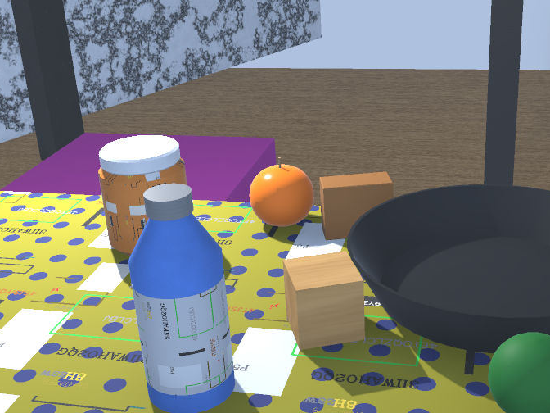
The depth of the box at (350, 200) is 0.750 m.
The range from the camera to the pan at (507, 257) is 0.701 m.
Looking through the camera, the bottle at (181, 306) is about 0.505 m away.
The additional distance from the camera to point (283, 223), beyond point (197, 365), is 0.257 m.
Of the pair point (264, 263) and point (254, 170), the one farther out is point (254, 170).
The 3D distance between the jar at (130, 180) and the pan at (507, 257) comes to 0.341 m.
The extra depth of point (128, 302) over point (196, 250) is 0.176 m.
The 3D distance between the bottle at (181, 306) and the box at (350, 200) comes to 0.285 m.
